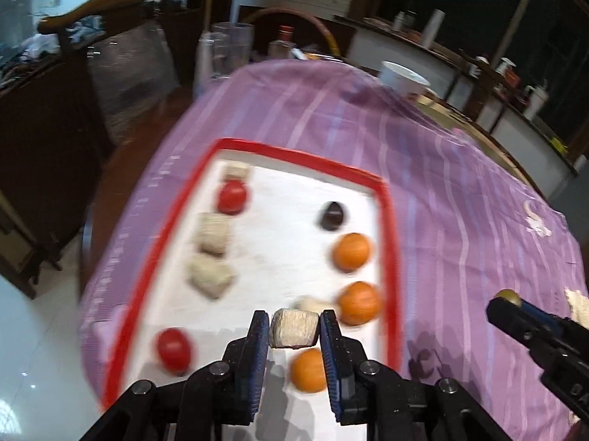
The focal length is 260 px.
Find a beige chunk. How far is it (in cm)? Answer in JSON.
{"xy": [291, 327], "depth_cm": 11.1}
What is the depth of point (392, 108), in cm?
42.5
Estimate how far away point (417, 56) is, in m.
1.075
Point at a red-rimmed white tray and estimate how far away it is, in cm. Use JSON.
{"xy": [280, 249], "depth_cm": 23.9}
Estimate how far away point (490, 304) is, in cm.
13.1
